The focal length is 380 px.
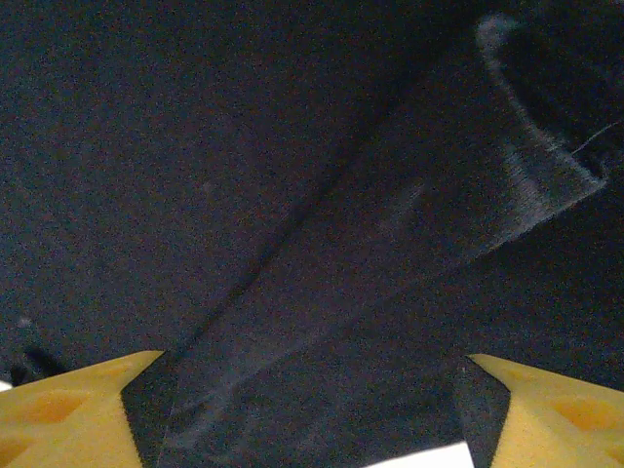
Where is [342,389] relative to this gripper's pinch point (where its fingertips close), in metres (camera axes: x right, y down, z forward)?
(0.014, 0.038, 0.081)

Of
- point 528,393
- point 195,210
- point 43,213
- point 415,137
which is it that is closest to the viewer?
point 528,393

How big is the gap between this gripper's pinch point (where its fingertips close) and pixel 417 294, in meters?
0.047

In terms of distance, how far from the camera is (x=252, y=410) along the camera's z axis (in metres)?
0.230

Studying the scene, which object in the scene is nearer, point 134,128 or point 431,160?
point 431,160

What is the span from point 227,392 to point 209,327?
2.32 inches

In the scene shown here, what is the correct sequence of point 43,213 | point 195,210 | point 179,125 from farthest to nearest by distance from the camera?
point 43,213, point 195,210, point 179,125

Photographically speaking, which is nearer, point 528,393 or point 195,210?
point 528,393

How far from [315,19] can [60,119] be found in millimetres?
116

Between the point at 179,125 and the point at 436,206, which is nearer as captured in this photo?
the point at 436,206

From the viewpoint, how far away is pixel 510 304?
111mm

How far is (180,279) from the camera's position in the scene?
0.593 feet

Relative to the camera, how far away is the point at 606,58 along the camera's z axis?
0.234 feet

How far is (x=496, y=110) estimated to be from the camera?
0.082m

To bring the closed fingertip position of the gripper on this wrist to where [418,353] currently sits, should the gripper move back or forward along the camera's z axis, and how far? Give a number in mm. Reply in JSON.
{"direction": "forward", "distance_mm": 46}

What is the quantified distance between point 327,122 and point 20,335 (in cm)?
40.9

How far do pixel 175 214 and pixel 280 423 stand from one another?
5.61 inches

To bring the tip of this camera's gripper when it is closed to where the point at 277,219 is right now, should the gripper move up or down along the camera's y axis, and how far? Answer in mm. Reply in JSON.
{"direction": "up", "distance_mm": 38}

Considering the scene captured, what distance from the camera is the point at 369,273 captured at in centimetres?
12.6

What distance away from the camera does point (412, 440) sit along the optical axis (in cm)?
17.4

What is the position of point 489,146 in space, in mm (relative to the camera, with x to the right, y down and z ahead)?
(41, -20, 87)

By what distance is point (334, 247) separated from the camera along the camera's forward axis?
0.126 metres

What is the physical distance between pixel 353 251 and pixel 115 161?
10.0 centimetres

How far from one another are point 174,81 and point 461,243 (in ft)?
0.316

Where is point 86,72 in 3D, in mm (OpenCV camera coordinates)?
(-76, -55, 128)

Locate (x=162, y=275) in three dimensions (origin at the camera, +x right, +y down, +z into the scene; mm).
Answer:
(-72, 20, 186)

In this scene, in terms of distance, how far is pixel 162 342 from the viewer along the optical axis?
23.3cm
